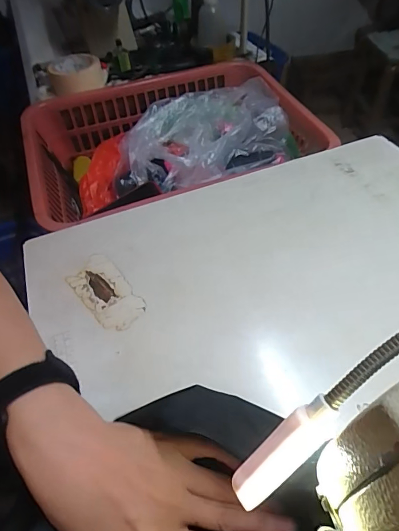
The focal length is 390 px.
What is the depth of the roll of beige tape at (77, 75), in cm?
80.8
